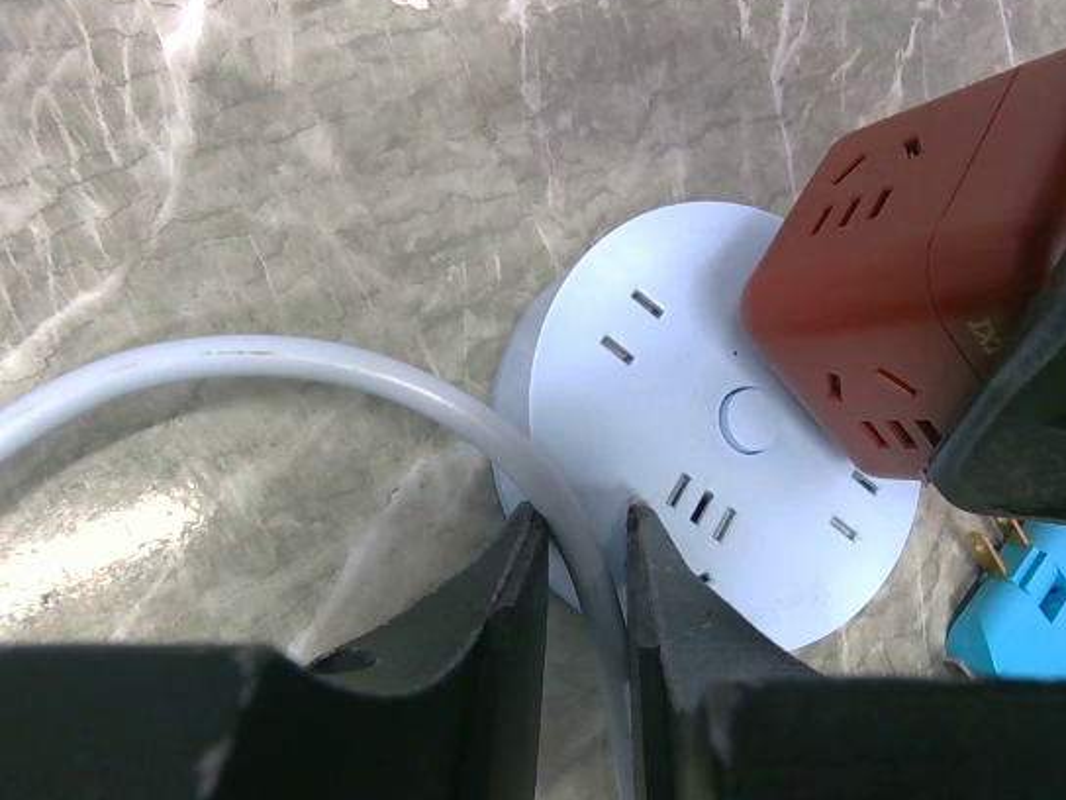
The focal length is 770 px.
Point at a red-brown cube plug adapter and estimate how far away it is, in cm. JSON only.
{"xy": [908, 259], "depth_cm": 11.5}
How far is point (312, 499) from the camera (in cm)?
15.6
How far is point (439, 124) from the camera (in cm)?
17.9
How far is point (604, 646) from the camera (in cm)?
13.8
